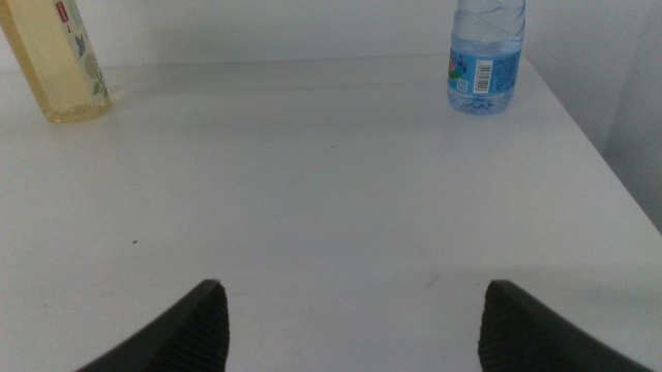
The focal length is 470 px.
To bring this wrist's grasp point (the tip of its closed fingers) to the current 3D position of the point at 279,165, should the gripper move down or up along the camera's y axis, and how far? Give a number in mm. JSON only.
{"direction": "up", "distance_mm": 49}

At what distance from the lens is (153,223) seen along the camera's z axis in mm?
357

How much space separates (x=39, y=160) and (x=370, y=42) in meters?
0.400

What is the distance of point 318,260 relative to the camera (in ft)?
1.031

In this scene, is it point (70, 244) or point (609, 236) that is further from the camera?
point (70, 244)

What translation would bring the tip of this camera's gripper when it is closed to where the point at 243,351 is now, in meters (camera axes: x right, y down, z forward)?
(-0.055, 0.061, 0.141)

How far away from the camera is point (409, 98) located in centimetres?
50.9

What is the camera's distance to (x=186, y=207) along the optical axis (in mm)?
372

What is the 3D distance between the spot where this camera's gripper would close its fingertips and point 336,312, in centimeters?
16.6

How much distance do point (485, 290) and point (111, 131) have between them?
0.394 m

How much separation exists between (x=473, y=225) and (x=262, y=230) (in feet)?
0.500

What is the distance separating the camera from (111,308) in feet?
0.954

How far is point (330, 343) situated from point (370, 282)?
5.1cm

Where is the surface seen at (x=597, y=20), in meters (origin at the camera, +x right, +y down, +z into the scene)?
(0.328, -0.204, 0.579)

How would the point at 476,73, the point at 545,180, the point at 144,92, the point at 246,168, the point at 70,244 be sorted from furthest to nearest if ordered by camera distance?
the point at 144,92 → the point at 476,73 → the point at 246,168 → the point at 545,180 → the point at 70,244

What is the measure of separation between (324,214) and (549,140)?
223mm

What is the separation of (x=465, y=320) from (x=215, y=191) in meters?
0.221

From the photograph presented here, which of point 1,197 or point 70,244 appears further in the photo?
point 1,197

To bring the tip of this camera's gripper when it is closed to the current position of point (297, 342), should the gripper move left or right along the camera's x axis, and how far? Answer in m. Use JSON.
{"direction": "left", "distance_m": 0.025}

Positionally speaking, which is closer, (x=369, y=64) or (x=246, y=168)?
(x=246, y=168)

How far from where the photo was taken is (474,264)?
0.304 meters

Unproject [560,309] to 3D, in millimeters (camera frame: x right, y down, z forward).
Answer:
(131, 71, 269)

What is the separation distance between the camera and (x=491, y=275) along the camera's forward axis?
29.4cm

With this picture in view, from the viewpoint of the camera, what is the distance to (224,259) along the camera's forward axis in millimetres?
320

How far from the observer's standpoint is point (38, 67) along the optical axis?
46.5cm

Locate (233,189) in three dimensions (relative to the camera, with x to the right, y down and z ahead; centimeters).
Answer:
(-8.1, 0.4, 38.8)

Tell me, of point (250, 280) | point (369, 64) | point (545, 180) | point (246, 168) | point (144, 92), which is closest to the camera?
point (250, 280)
